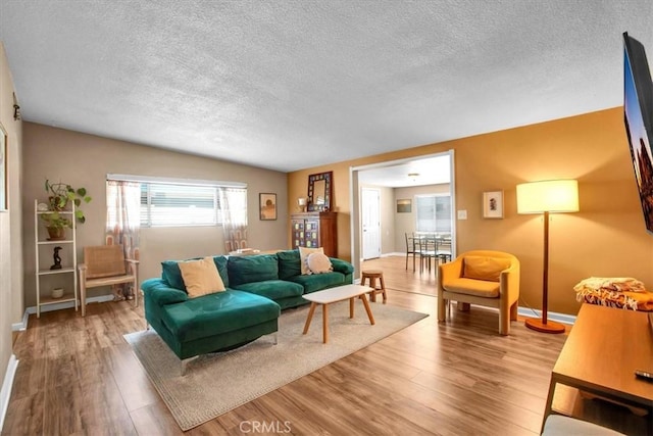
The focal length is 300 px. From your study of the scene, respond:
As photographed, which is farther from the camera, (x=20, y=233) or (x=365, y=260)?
(x=365, y=260)

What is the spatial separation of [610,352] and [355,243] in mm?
4268

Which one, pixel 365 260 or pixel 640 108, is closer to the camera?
pixel 640 108

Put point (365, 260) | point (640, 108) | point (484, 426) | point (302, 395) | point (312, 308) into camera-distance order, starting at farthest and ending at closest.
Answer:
point (365, 260)
point (312, 308)
point (302, 395)
point (484, 426)
point (640, 108)

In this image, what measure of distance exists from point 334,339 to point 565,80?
10.4 ft

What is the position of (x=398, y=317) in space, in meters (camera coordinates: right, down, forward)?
(0.89, 1.22, 3.65)

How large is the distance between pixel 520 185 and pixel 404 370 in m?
2.35

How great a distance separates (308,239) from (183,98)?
134 inches

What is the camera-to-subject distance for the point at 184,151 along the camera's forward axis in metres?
5.42

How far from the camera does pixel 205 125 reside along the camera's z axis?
13.3ft

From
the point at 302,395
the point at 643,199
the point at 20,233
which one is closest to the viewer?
the point at 643,199

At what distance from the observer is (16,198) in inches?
139

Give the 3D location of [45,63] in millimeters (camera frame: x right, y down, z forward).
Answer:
(-2545, -1395, 2672)

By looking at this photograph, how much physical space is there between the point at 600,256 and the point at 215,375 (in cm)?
399

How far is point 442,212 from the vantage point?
28.5 feet

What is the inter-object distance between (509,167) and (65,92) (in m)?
5.24

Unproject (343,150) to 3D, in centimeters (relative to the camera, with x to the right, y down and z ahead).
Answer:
(29, -115, 505)

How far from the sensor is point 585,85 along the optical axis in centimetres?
263

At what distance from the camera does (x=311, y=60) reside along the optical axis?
2414 millimetres

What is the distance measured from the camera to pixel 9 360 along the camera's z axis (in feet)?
7.89

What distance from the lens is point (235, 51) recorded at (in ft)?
7.64

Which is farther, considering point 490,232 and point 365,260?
point 365,260

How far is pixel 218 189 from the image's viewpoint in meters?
5.96
